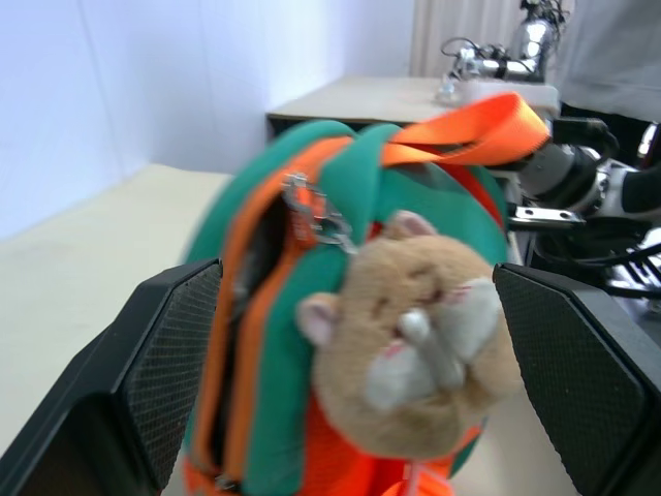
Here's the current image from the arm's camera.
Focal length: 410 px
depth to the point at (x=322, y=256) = 6.0 inches
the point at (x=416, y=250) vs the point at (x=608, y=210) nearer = the point at (x=416, y=250)
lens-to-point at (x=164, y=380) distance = 2.7 inches
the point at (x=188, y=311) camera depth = 3.2 inches
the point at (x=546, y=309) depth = 3.2 inches
